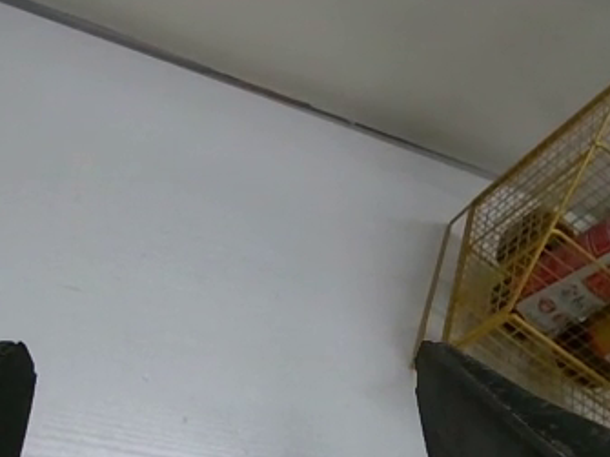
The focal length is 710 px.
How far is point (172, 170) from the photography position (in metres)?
0.61

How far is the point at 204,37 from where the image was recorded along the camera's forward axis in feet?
2.32

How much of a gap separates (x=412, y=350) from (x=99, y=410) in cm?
30.2

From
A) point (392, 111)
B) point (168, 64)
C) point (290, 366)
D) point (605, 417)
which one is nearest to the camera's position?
point (290, 366)

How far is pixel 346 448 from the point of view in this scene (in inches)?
21.54

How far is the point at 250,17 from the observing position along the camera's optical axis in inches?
27.39

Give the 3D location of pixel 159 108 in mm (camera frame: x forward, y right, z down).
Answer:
(646, -133, -108)

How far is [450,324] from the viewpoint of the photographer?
26.96 inches

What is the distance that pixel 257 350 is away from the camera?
0.55 metres

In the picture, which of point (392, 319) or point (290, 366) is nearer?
point (290, 366)

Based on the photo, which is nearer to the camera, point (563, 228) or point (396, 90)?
point (563, 228)

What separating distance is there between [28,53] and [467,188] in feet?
1.65

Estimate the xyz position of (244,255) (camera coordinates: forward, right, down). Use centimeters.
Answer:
(60.3, -5.2, 2.4)

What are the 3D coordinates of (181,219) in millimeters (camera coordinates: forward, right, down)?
(587, -103, -7)

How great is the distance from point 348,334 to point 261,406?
0.12 metres

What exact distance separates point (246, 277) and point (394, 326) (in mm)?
152

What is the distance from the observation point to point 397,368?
0.63 metres

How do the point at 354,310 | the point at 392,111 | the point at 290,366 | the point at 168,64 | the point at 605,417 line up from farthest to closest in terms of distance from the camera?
the point at 392,111 > the point at 605,417 > the point at 168,64 > the point at 354,310 > the point at 290,366

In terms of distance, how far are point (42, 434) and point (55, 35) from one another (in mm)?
365

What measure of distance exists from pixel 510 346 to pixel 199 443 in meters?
0.36

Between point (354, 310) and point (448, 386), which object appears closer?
point (448, 386)

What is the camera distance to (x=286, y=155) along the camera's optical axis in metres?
0.71

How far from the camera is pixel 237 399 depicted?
518 millimetres
